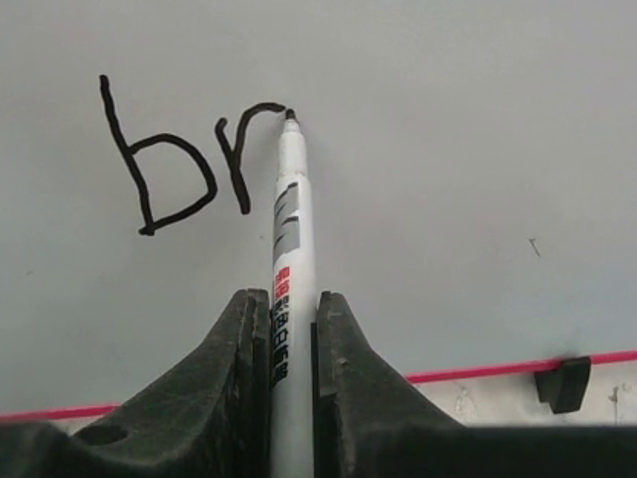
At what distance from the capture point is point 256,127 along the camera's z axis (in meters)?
0.207

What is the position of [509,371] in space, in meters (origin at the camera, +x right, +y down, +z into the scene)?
(0.084, 0.058, 0.294)

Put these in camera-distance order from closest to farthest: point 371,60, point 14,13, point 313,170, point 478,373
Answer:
point 14,13
point 371,60
point 313,170
point 478,373

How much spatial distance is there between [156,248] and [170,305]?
2.6 centimetres

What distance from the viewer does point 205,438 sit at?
71 millimetres

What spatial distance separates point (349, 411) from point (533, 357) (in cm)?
22.8

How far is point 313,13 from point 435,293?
0.122m

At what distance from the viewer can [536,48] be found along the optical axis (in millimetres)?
202

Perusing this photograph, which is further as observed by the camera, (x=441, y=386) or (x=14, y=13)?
(x=441, y=386)

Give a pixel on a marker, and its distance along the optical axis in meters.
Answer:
(288, 242), 0.157 meters

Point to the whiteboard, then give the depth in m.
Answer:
(587, 127), 0.222 m

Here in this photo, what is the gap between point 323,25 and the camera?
0.621 ft

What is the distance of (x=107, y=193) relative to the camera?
214mm

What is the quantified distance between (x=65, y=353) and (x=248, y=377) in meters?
0.178

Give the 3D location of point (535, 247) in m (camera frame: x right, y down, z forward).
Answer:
(0.082, 0.003, 0.252)

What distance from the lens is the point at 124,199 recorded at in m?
0.217

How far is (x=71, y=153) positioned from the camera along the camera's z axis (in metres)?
0.204

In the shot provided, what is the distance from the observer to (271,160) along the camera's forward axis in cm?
21.5
